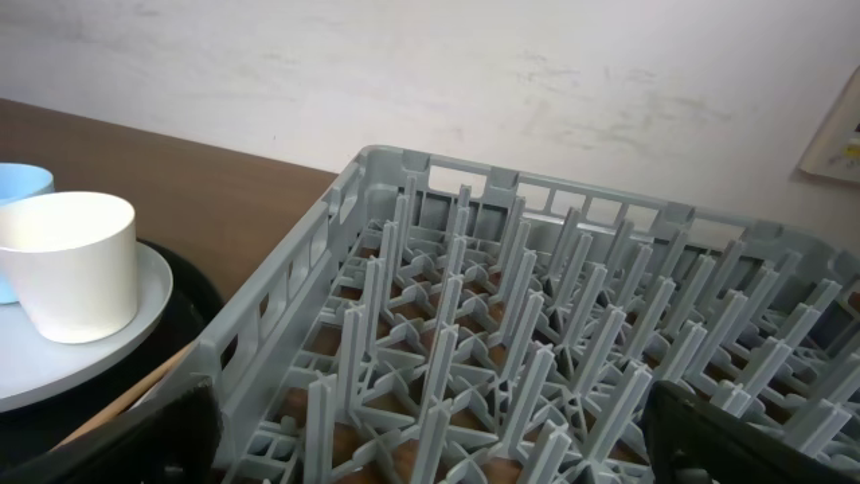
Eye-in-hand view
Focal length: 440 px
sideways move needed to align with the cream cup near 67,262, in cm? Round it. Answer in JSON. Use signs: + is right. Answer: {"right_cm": -21}
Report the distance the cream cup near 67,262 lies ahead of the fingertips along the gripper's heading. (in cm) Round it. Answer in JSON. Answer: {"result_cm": 15}
